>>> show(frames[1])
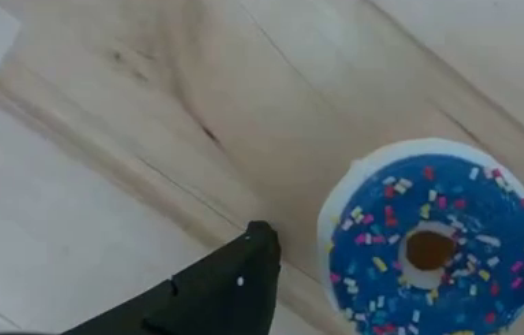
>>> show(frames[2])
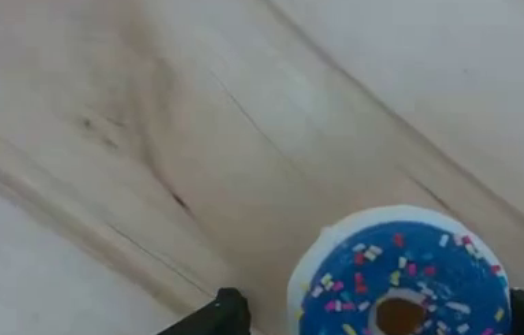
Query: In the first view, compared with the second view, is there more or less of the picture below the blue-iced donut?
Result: more
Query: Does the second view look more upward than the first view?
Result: yes
